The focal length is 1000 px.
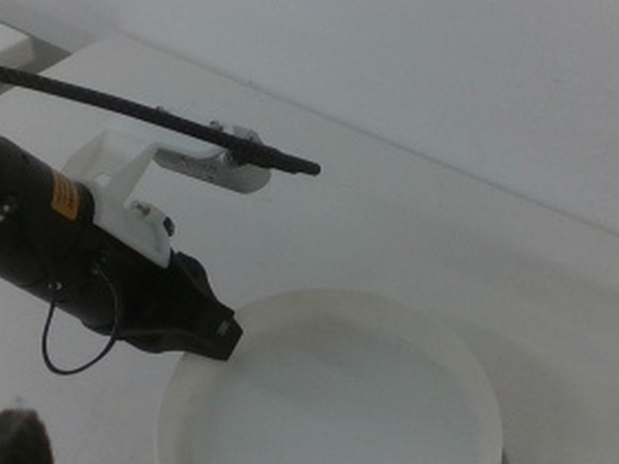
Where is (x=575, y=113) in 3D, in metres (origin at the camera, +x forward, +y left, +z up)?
(0.690, -0.183, 0.081)

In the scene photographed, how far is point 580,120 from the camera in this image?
0.69 meters

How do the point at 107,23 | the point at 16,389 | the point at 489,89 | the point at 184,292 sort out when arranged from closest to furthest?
the point at 184,292
the point at 16,389
the point at 489,89
the point at 107,23

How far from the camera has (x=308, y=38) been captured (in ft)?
2.65

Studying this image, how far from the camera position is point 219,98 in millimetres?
868

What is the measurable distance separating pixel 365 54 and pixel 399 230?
0.15 metres

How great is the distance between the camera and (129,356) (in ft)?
2.10

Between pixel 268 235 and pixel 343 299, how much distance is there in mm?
128

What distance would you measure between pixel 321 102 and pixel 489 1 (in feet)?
0.65

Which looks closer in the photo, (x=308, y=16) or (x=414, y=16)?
(x=414, y=16)

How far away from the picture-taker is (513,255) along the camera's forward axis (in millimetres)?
712

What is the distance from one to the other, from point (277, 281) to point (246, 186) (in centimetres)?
19.5

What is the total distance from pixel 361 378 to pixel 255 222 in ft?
0.60

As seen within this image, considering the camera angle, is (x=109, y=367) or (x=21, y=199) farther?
(x=109, y=367)

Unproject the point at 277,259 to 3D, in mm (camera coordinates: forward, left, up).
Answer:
(707, 23, -20)

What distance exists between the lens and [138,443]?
588mm

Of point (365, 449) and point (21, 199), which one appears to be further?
point (365, 449)

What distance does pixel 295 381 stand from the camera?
603mm

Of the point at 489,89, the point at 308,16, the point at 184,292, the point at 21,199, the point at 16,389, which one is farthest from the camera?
the point at 308,16

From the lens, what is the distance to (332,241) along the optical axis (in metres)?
0.72

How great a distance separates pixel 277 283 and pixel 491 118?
0.665 ft

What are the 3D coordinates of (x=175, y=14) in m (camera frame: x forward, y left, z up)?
(0.896, 0.120, 0.196)

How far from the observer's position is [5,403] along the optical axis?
2.000 ft
